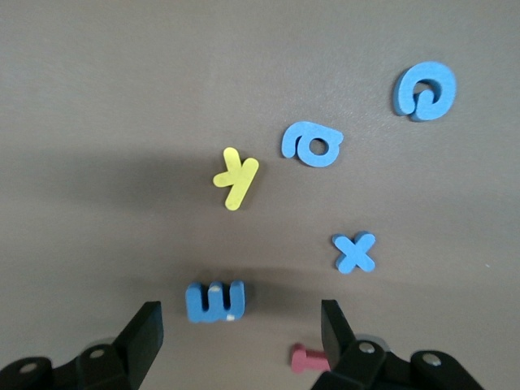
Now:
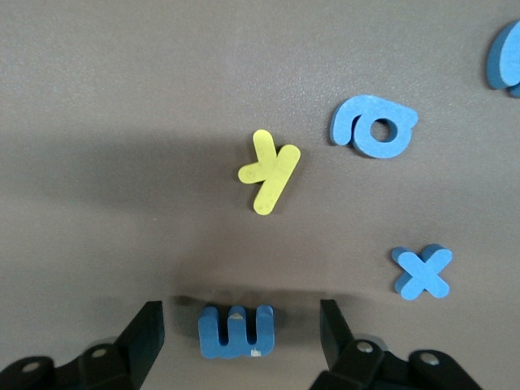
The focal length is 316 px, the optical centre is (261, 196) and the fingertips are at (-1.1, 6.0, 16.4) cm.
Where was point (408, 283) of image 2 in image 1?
[343, 260]
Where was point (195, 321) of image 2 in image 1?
[183, 294]
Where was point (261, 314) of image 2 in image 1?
[234, 287]
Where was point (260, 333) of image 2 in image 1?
[233, 302]
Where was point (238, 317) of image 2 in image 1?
[216, 290]
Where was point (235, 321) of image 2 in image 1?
[214, 293]
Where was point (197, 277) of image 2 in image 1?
[184, 259]
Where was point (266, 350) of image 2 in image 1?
[238, 315]
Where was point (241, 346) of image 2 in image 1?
[219, 312]
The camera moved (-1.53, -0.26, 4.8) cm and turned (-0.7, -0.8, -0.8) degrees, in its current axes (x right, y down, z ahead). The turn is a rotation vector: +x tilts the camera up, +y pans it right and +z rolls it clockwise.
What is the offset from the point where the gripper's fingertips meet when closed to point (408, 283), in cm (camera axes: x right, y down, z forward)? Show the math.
In image 1: (343, 260)
Lens distortion: small
Without the rotation = (343, 260) rotated by (0.7, 0.8, 0.8) degrees = (347, 257)
Disparity in x = 347 - 408 = -61 px
Pixels from centre = 347 - 261 = 86 px
Depth = (focal length * move right - pixels from centre * move ahead) / disparity = (316 * (-1.53) - 86 * 4.8) / (-61) = (-483.48 - 412.8) / (-61) = -896.28 / (-61) = 14.7 cm
Right of the camera = (x - centre x) * depth / focal length = (408 - 261) * 14.7 / 316 = 6.8 cm
Down from the camera = (y - centre y) * depth / focal length = (283 - 196) * 14.7 / 316 = 4.0 cm
Offset = (right, down, depth) - fingertips = (6.8, 4.0, 14.7) - (-1.1, 6.0, 16.4) = (7.9, -2.0, -1.7) cm
Would closing now pinch that exact spot? no
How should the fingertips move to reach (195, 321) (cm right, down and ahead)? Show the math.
In image 1: (183, 294)
Lens distortion: small
Without the rotation = (183, 294) rotated by (0.7, 0.8, 0.8) degrees = (187, 288)
Disparity in y = 288 - 321 = -33 px
Pixels from centre = 288 - 196 = 92 px
Depth = (focal length * move down - pixels from centre * move ahead) / disparity = (316 * (-0.26) - 92 * 4.8) / (-33) = (-82.16 - 441.6) / (-33) = -523.76 / (-33) = 15.9 cm
Right of the camera = (x - centre x) * depth / focal length = (195 - 261) * 15.9 / 316 = -3.3 cm
Down from the camera = (y - centre y) * depth / focal length = (321 - 196) * 15.9 / 316 = 6.3 cm
Offset = (right, down, depth) - fingertips = (-3.3, 6.3, 15.9) - (-1.1, 6.0, 16.4) = (-2.2, 0.3, -0.5) cm
Would closing now pinch that exact spot? maybe
